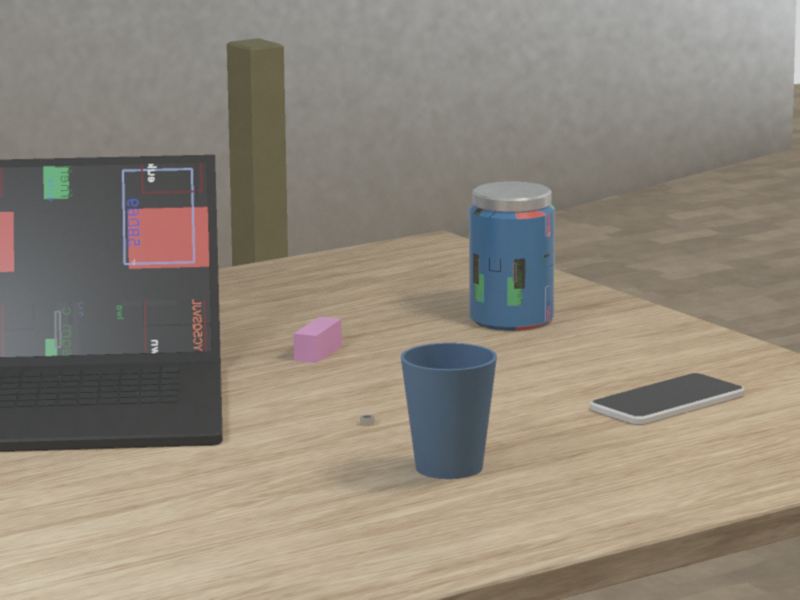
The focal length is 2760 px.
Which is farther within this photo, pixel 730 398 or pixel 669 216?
pixel 669 216

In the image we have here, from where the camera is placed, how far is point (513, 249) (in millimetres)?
2804

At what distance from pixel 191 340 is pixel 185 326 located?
0.015m

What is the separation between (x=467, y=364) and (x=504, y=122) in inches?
184.70

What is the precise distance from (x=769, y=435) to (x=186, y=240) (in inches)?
24.36

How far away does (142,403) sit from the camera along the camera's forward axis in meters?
2.566

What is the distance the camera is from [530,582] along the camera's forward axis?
7.129 feet

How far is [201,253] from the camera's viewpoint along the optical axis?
107.19 inches

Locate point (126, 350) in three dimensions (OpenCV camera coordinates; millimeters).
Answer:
(-267, 49, 2695)

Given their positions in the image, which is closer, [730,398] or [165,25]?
[730,398]

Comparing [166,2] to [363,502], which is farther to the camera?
[166,2]

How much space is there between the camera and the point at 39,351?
8.824ft

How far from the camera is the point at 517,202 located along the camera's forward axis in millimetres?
2795

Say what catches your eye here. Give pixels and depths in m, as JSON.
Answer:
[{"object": "jar", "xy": [511, 256], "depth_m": 2.806}, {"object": "cup", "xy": [449, 406], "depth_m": 2.362}]

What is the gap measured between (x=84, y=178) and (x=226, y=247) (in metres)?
3.718

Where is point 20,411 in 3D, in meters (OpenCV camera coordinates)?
(-0.351, 0.103, 2.546)

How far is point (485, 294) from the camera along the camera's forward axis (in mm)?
2827

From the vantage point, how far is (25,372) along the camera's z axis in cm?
266.2
